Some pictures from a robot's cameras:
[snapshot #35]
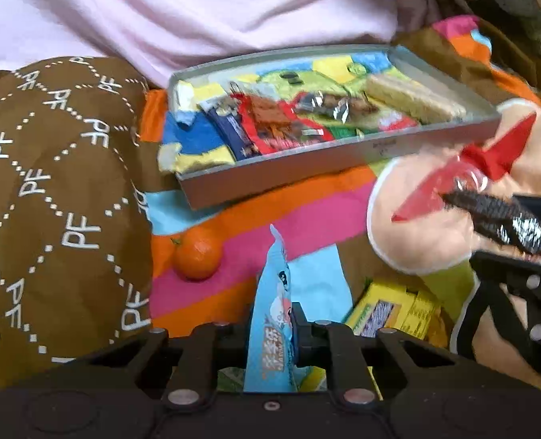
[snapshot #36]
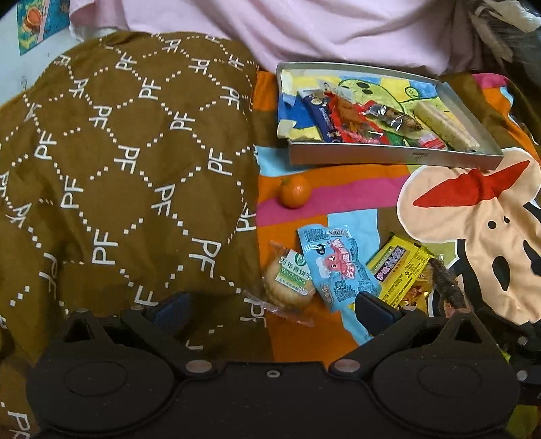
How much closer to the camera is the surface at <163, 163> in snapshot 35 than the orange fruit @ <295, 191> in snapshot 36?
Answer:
1.8 inches
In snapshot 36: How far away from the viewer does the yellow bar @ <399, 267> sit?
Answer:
9.1 inches
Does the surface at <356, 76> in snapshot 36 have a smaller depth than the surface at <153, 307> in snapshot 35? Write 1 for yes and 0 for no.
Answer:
0
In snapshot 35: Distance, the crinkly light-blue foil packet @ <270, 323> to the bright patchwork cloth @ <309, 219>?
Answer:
4.9 inches
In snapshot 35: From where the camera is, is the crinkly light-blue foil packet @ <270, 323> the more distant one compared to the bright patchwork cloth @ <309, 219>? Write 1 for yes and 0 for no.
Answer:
0
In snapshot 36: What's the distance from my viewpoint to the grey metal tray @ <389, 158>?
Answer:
11.2 inches
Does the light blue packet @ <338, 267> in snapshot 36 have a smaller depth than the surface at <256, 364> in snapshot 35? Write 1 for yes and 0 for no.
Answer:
0
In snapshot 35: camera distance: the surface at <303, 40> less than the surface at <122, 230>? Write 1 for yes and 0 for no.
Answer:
0
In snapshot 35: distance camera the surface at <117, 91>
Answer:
11.1 inches
